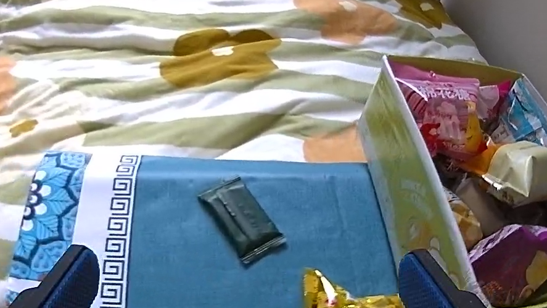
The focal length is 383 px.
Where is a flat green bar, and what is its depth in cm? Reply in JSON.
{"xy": [242, 220], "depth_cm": 38.9}
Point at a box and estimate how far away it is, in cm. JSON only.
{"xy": [404, 187], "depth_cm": 35.7}
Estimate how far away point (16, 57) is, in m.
0.802
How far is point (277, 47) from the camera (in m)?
0.885
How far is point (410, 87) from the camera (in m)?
0.382
